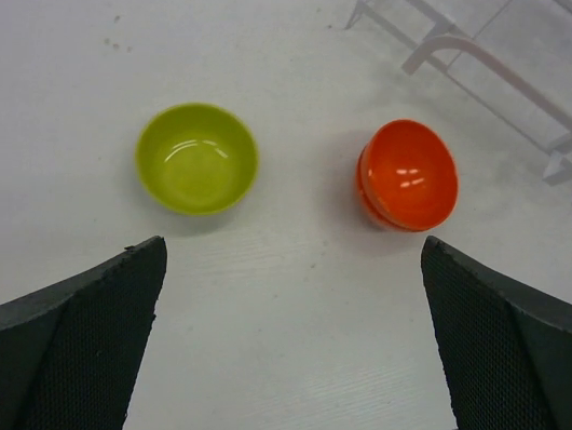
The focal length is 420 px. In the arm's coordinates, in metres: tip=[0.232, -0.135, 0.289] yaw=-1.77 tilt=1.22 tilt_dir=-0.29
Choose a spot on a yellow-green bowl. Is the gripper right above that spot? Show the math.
Yellow-green bowl: at (195, 155)
Going straight down, the gripper lands at: (227, 324)
Error right in the picture ≈ -0.045 m
Error up in the picture ≈ 0.165 m
Picture right, in the arm's axes = (cos(yaw), sin(yaw)) = (cos(-1.77), sin(-1.77)) = (-0.198, -0.980)
Picture up, in the arm's axes = (-sin(yaw), cos(yaw)) = (0.980, -0.198)
Move = error right × picture right + error up × picture up = -0.045 × (-0.198, -0.980) + 0.165 × (0.980, -0.198) = (0.171, 0.011) m
Goal = tip + move = (0.232, -0.135) + (0.171, 0.011) = (0.403, -0.124) m
Length of the move = √(0.171² + 0.011²) = 0.171 m
Lined up (within 0.02 m)? 0.171 ≥ 0.02, so no
